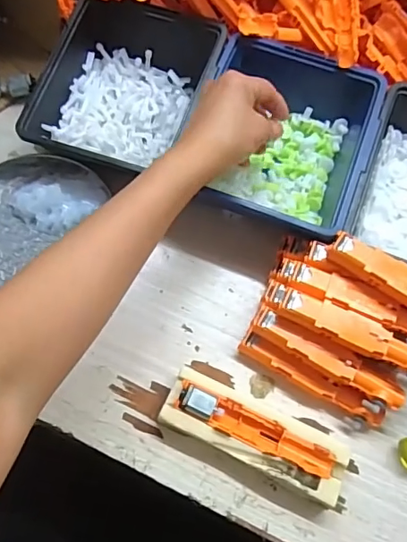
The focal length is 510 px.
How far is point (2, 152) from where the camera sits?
0.503 metres

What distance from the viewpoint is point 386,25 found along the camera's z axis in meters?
0.473

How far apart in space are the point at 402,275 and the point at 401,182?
0.420ft

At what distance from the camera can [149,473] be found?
38.3 cm

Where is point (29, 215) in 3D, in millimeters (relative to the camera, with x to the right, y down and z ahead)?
(-158, -50, 453)

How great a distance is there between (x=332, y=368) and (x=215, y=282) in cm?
12.4

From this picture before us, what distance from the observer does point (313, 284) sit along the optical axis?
0.398 m

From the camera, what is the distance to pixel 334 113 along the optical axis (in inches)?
19.54

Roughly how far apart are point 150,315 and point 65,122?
20.0 centimetres

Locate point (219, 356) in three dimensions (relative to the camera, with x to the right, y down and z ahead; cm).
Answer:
(1.3, 7.1, 42.4)

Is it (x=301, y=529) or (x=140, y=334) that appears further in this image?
(x=140, y=334)

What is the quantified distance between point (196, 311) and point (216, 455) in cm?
11.7

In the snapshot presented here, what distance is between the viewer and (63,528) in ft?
1.362

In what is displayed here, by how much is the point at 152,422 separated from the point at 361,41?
376 mm

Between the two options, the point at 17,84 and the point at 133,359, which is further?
the point at 17,84

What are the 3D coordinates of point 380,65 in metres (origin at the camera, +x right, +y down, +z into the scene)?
(0.160, -0.187, 0.476)

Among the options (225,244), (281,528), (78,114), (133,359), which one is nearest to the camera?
(281,528)

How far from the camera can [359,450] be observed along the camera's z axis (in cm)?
40.7

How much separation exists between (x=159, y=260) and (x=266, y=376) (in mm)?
135

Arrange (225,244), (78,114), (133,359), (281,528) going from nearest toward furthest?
(281,528), (133,359), (78,114), (225,244)

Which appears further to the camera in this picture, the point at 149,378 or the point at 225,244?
the point at 225,244

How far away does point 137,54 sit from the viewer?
0.502 m

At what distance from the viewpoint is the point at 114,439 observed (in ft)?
1.278
